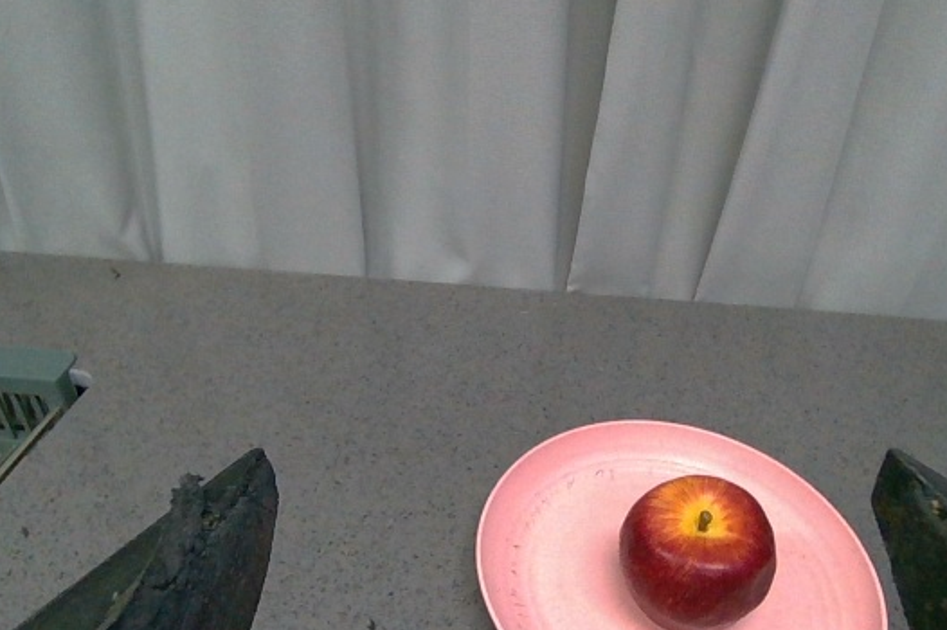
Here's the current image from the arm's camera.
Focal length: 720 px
What's the actual width across the apple, in inches? Answer in a sentence. Width-wise, the apple comes in at 3.2 inches.
How far into the scene is the apple, counting from the camera, in inches? Answer in a sentence. The apple has a depth from the camera of 14.2 inches.
